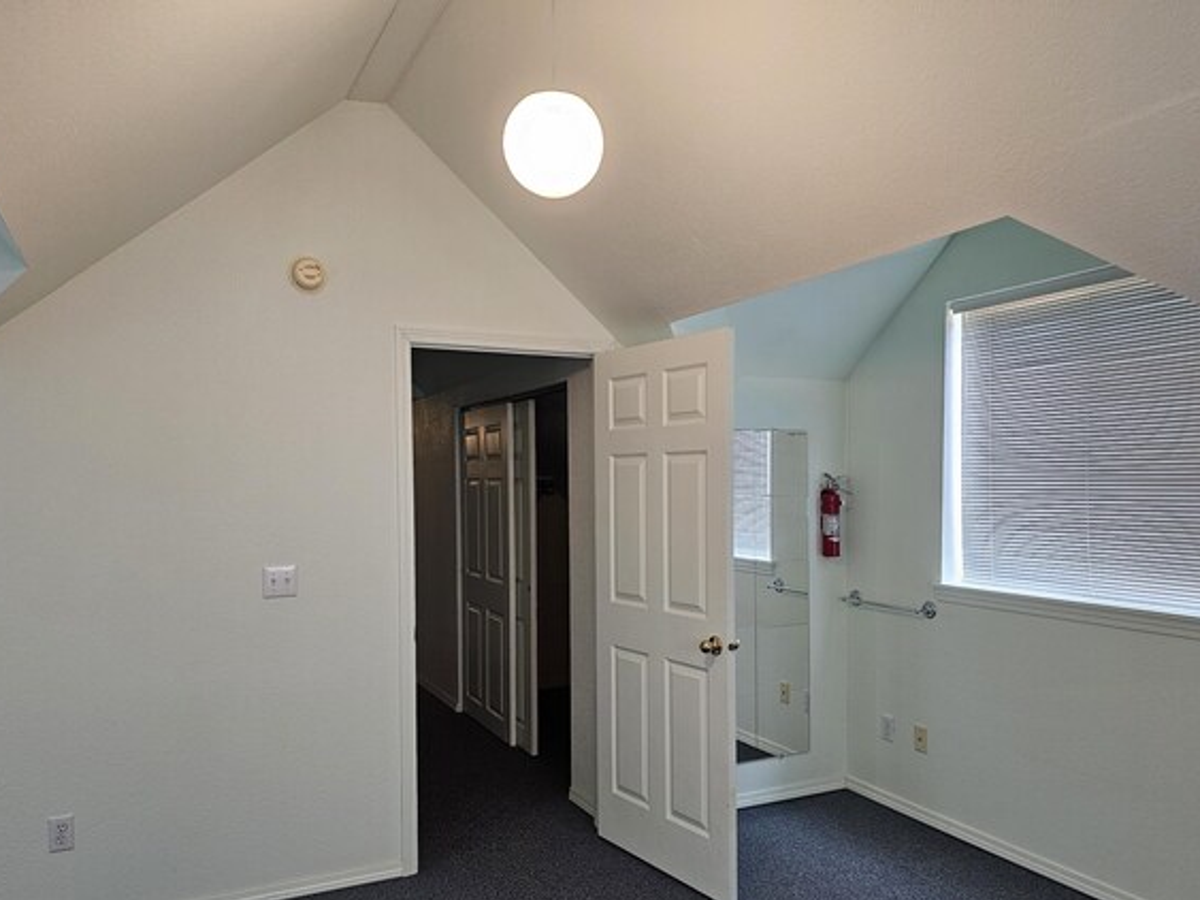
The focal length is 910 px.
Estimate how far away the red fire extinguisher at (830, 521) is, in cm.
413.3
